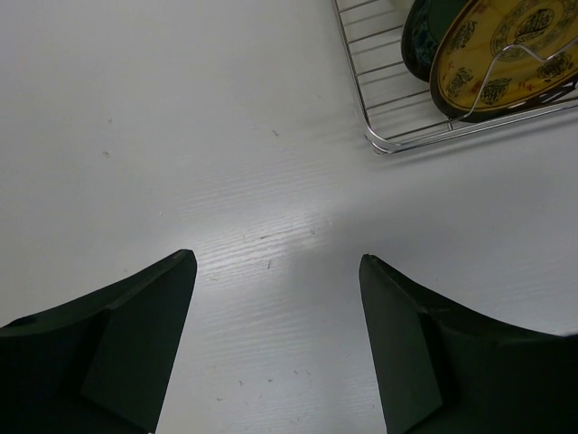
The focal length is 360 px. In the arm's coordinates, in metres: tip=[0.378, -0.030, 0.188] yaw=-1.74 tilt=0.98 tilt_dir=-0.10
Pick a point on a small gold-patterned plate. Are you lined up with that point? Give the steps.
Small gold-patterned plate: at (520, 83)
Where the gripper would land if lowered vertically: (303, 256)
Error right in the picture ≈ 0.174 m
Error up in the picture ≈ 0.135 m
Picture right, in the arm's axes = (cos(yaw), sin(yaw)) = (cos(-1.74), sin(-1.74)) = (-0.168, -0.986)
Picture up, in the arm's axes = (-sin(yaw), cos(yaw)) = (0.986, -0.168)
Move = error right × picture right + error up × picture up = 0.174 × (-0.168, -0.986) + 0.135 × (0.986, -0.168) = (0.104, -0.194) m
New position = tip + move = (0.378, -0.030) + (0.104, -0.194) = (0.482, -0.224) m
Length of the move = √(0.104² + (-0.194)²) = 0.220 m
Lined up (within 0.02 m)? 0.220 ≥ 0.02, so no
